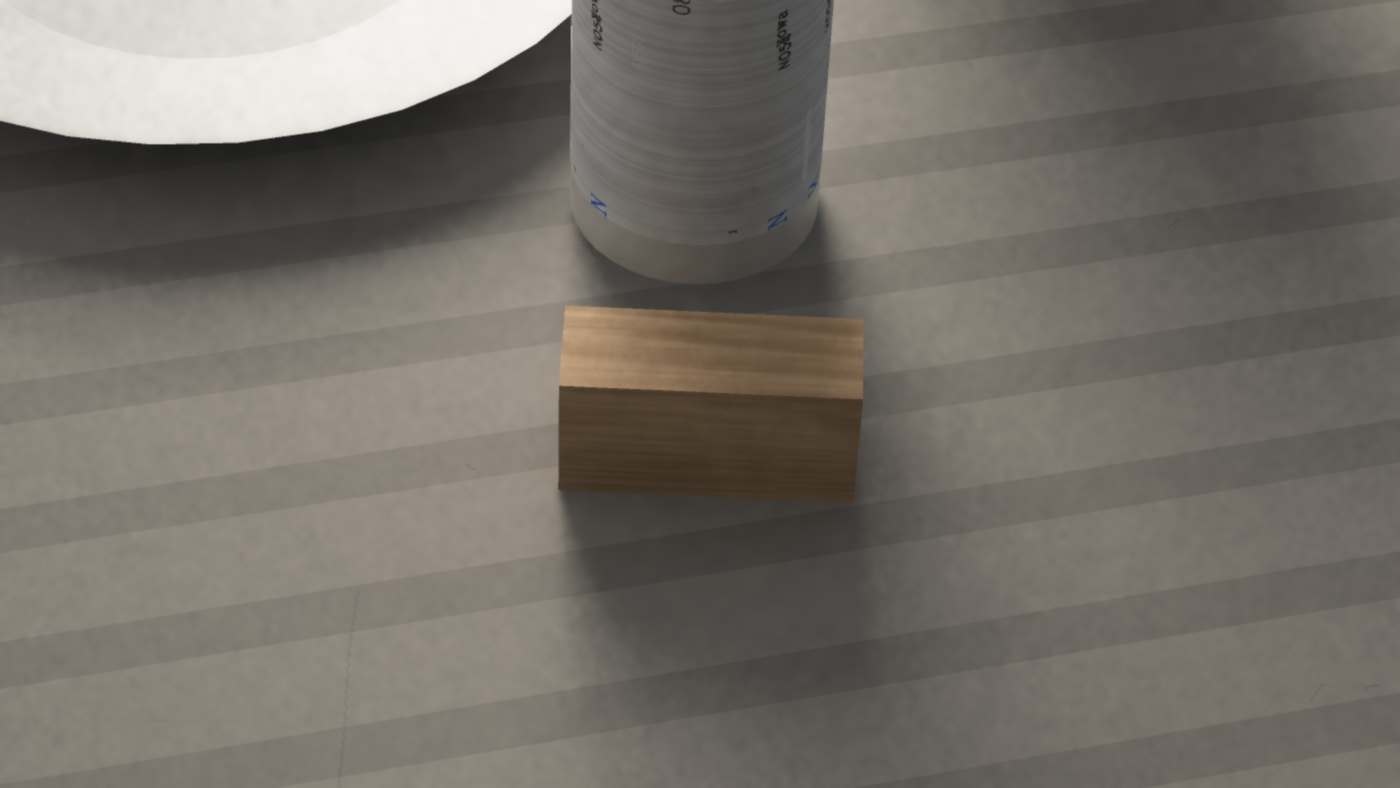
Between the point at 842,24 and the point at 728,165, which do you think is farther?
the point at 842,24

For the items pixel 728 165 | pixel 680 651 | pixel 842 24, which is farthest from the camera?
pixel 842 24

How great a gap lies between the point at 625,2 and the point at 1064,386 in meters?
0.16

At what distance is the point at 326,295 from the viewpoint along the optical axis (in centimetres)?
100.4

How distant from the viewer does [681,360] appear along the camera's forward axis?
3.073 feet

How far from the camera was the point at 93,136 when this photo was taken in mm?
1012

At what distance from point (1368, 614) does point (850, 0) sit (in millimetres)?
267

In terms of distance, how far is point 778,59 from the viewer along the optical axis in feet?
3.15

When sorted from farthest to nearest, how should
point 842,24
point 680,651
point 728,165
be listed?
point 842,24, point 728,165, point 680,651

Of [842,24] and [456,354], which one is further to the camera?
[842,24]

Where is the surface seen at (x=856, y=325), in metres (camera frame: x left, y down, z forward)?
(-0.040, -0.018, 0.947)

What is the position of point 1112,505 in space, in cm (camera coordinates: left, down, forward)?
(-10.8, 2.9, 96.0)

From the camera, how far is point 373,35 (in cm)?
106.8

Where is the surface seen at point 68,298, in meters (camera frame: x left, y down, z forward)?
(0.172, -0.026, 1.000)

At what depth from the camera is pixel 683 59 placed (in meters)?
0.95

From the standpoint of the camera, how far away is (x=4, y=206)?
1.02 meters

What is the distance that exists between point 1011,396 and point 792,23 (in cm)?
11.8

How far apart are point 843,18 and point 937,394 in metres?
0.15

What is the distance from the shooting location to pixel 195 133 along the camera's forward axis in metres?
1.01

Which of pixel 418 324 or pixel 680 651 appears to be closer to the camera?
pixel 680 651

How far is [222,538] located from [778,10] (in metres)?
0.20

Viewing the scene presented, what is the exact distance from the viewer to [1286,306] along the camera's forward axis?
3.324 feet

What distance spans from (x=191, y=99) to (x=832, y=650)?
0.26 m
